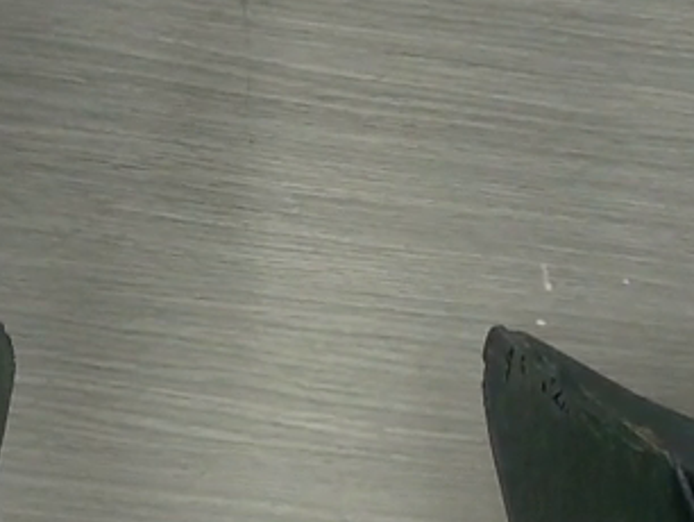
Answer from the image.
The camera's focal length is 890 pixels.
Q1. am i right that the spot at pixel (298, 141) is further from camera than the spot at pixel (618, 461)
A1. yes

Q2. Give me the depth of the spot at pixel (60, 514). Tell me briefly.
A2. Approximately 0.33 m.

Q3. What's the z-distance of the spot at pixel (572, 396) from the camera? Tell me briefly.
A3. Around 0.11 m.

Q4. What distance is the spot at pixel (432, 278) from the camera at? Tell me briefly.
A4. Estimated at 0.34 m.

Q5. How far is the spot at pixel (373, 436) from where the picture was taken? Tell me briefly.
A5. Estimated at 0.34 m.

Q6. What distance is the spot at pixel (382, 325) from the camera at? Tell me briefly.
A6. About 0.34 m from the camera.

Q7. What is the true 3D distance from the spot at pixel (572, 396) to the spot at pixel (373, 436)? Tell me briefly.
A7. Looks like 0.24 m.

